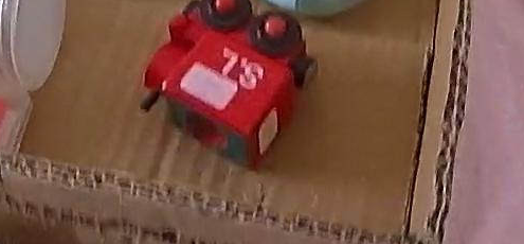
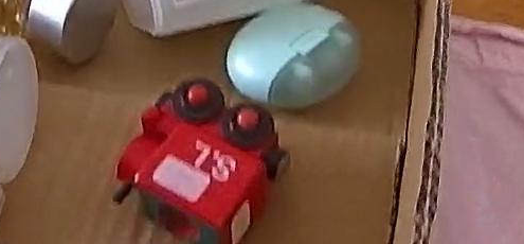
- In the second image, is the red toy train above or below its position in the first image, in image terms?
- below
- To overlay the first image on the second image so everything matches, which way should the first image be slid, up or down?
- down
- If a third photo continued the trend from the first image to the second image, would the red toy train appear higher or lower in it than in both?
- lower
